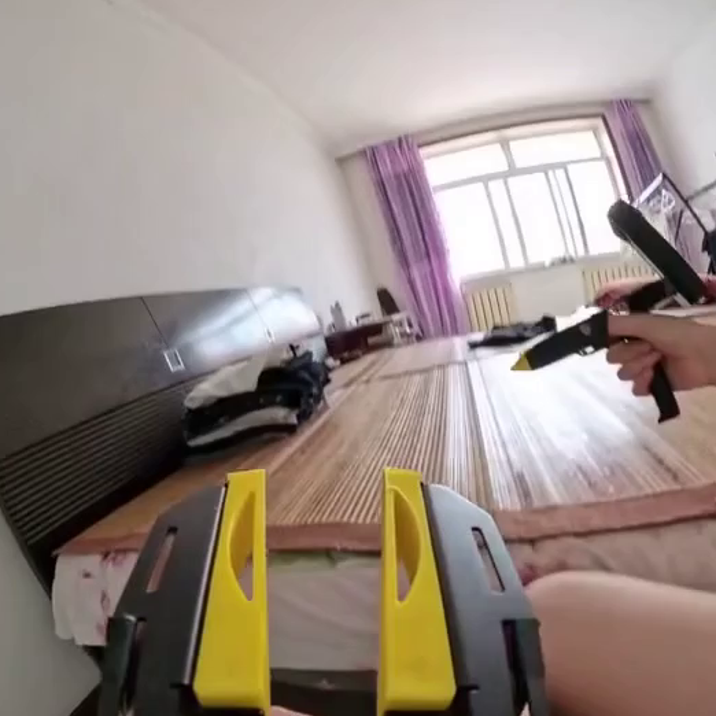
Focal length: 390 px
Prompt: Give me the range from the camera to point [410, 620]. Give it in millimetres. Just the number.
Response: 65

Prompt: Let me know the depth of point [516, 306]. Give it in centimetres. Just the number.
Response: 450.8

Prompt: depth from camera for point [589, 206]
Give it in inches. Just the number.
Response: 161.3

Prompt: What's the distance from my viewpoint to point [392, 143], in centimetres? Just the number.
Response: 430.4

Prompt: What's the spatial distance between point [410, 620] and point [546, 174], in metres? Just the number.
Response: 5.175

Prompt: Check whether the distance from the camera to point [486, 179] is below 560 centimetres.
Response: Yes.

